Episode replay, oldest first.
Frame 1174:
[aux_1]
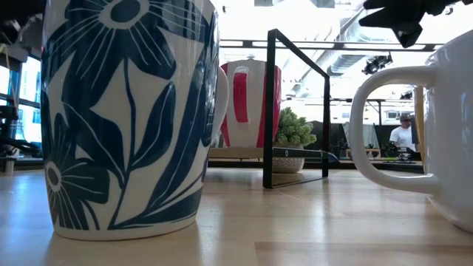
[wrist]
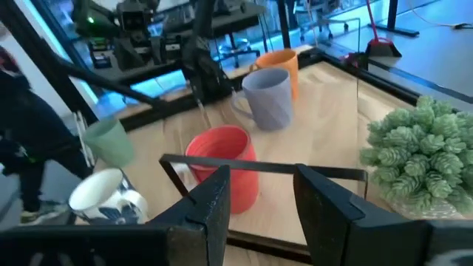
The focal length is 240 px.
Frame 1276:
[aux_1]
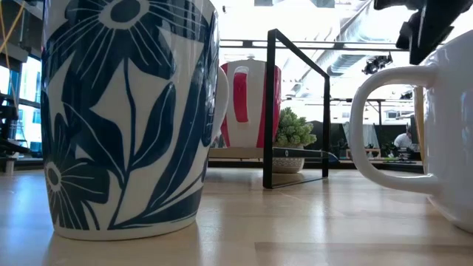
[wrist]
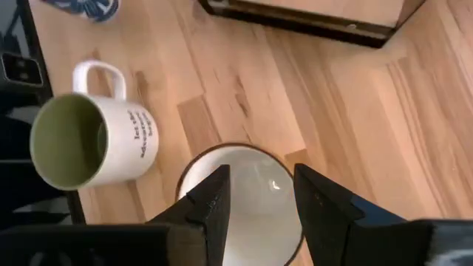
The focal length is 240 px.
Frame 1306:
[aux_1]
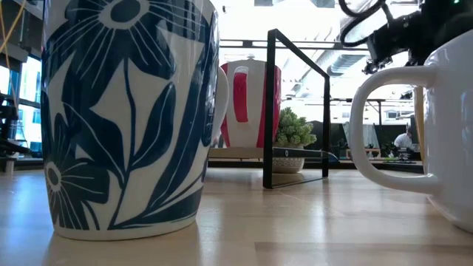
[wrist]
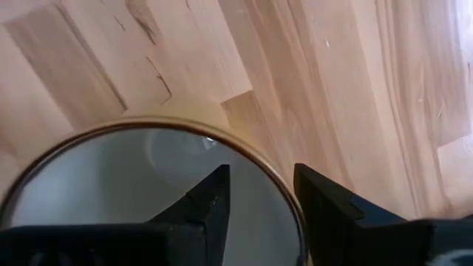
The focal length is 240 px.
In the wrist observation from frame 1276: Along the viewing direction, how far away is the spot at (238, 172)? 279 mm
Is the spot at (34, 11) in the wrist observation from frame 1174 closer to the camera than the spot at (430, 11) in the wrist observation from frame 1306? no
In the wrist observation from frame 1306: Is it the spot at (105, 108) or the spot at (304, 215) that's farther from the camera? the spot at (105, 108)
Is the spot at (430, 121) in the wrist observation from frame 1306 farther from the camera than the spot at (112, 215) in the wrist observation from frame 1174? no
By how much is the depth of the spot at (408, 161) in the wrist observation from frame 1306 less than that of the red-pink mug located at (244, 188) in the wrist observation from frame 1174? 89 mm
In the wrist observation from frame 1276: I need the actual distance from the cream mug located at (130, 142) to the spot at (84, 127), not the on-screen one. 90 mm
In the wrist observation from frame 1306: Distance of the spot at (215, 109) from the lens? 179 mm
